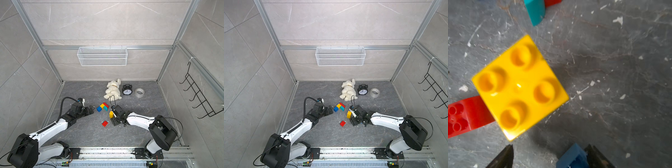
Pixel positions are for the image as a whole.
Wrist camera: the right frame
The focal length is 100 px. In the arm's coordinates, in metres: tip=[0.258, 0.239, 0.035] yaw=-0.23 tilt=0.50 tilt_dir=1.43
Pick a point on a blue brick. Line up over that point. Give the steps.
Blue brick: at (571, 166)
Where the gripper would land: (553, 139)
Error right in the picture: about 0.018 m
Error up in the picture: about -0.014 m
Picture right, in the arm's axes = (cos(yaw), sin(yaw)) = (cos(-0.23), sin(-0.23)) = (0.974, -0.228)
Picture up, in the arm's axes = (-sin(yaw), cos(yaw)) = (0.228, 0.974)
Move = error right * picture right + error up * picture up = 0.018 * (0.974, -0.228) + (-0.014) * (0.228, 0.974) = (0.014, -0.018) m
Goal = tip + move = (0.258, 0.239) + (0.014, -0.018) = (0.272, 0.221) m
Distance to move = sqrt(0.014^2 + (-0.018)^2) = 0.023 m
Lined up before moving (within 0.02 m)? 0.023 >= 0.02, so no
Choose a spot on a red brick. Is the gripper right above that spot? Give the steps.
Red brick: at (458, 118)
Where the gripper would land: (553, 139)
Error right in the picture: about -0.097 m
Error up in the picture: about 0.024 m
Picture right, in the arm's axes = (cos(yaw), sin(yaw)) = (cos(-0.23), sin(-0.23)) = (0.974, -0.228)
Picture up, in the arm's axes = (-sin(yaw), cos(yaw)) = (0.228, 0.974)
Move = error right * picture right + error up * picture up = -0.097 * (0.974, -0.228) + 0.024 * (0.228, 0.974) = (-0.089, 0.045) m
Goal = tip + move = (0.258, 0.239) + (-0.089, 0.045) = (0.169, 0.284) m
Distance to move = sqrt((-0.089)^2 + 0.045^2) = 0.100 m
Lined up (within 0.02 m)? 0.100 >= 0.02, so no
